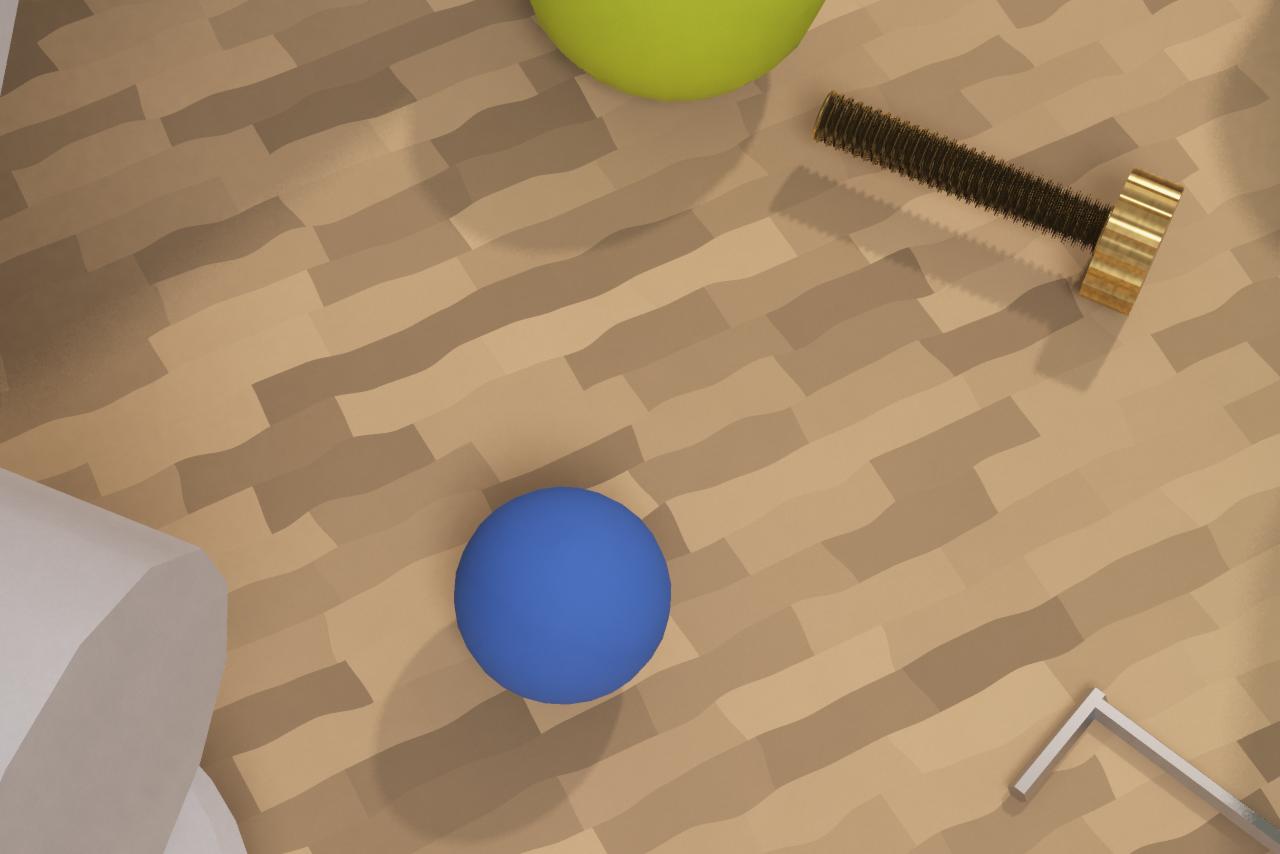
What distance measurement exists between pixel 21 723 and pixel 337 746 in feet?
0.585

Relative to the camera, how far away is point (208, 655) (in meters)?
0.322

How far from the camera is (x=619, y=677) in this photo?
43.0 centimetres

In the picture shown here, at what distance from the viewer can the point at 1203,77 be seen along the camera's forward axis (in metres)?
0.534

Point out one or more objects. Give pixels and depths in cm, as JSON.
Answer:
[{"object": "ball", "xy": [562, 595], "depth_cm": 41.9}]

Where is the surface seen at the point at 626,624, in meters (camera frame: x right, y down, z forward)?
(-0.002, 0.035, 0.423)

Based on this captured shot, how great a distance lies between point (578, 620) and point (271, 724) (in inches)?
2.61

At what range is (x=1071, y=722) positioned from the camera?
0.449m

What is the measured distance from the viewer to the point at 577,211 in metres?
0.507

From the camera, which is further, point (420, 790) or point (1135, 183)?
point (1135, 183)

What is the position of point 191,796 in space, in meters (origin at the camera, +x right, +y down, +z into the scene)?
(-0.075, 0.062, 0.400)

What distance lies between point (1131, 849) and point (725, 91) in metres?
0.178

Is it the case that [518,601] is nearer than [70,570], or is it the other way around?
[70,570]

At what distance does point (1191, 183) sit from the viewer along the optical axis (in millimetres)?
519

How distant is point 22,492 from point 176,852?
11.4 centimetres

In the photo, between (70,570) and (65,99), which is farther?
(65,99)

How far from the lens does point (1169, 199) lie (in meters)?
0.481

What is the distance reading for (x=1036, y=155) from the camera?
521mm
